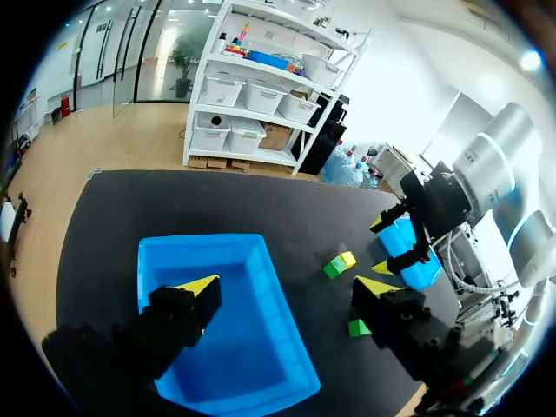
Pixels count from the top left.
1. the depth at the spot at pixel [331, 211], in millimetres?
489
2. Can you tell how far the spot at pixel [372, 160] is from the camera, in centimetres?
255.1
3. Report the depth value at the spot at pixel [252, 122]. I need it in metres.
1.499
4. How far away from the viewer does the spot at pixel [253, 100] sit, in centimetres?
119.2
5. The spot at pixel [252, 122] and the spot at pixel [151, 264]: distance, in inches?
62.0
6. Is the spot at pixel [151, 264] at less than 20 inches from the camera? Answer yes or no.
yes
